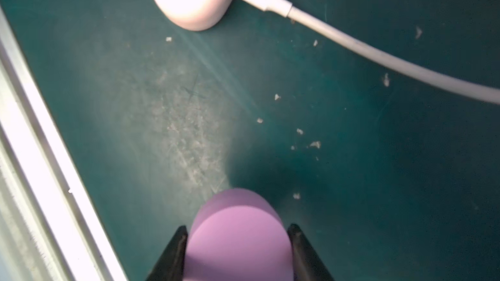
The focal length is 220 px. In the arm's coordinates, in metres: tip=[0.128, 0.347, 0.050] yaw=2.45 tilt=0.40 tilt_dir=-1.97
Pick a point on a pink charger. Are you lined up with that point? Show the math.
Pink charger: at (239, 272)
Going straight down, the gripper lands at: (235, 240)
Error right in the image ≈ 0.003 m
Error up in the image ≈ 0.001 m
Image right, in the arm's axes = (cos(yaw), sin(yaw)) = (cos(2.45), sin(2.45)) = (-0.770, 0.638)
Image up, in the arm's axes = (-sin(yaw), cos(yaw)) = (-0.638, -0.770)
Move = error right × image right + error up × image up = 0.003 × (-0.770, 0.638) + 0.001 × (-0.638, -0.770) = (-0.003, 0.001) m
New position = tip + move = (0.128, 0.347) + (-0.003, 0.001) = (0.125, 0.348) m
Distance to move = √((-0.003)² + 0.001²) = 0.003 m
Lined up (within 0.02 m)? 0.003 < 0.02, so yes
